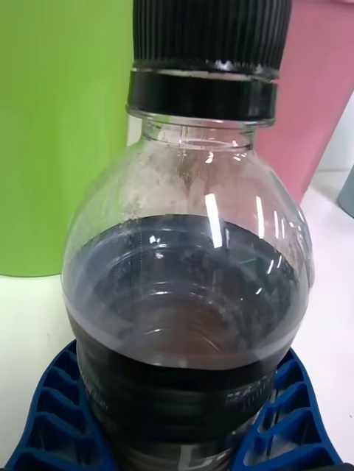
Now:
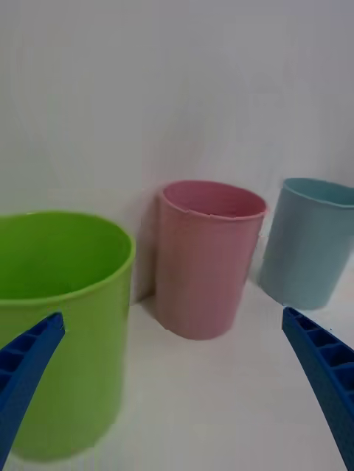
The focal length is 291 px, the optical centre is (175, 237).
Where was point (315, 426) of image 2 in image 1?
out of view
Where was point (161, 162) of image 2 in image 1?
out of view
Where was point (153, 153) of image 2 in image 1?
out of view
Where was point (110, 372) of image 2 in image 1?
[80, 164]
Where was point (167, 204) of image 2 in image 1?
out of view
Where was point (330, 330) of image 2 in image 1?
out of view
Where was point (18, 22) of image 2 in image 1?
out of view
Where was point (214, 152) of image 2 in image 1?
out of view
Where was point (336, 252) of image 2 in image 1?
out of view
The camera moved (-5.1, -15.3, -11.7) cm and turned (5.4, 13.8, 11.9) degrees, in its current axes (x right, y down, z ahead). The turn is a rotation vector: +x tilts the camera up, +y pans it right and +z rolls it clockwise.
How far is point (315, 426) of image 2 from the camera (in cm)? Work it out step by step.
Match in image 1: out of view, so can't triangulate
Depth by eye ≈ 36.2 cm
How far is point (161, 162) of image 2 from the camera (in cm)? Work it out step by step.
Match in image 1: out of view, so can't triangulate
Depth by eye ≈ 44.9 cm
